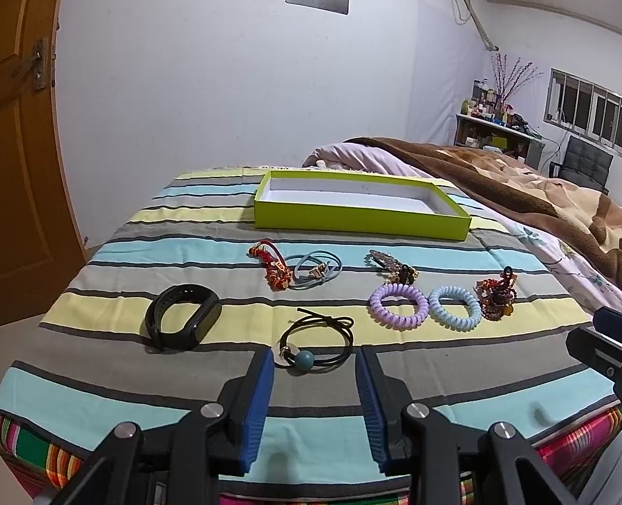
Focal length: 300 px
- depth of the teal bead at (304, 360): 18.0 cm
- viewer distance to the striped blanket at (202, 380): 16.7 cm
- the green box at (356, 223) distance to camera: 34.9 cm
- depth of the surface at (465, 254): 33.4 cm
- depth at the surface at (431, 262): 31.1 cm
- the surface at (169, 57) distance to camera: 95.9 cm
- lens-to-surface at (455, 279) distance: 28.6 cm
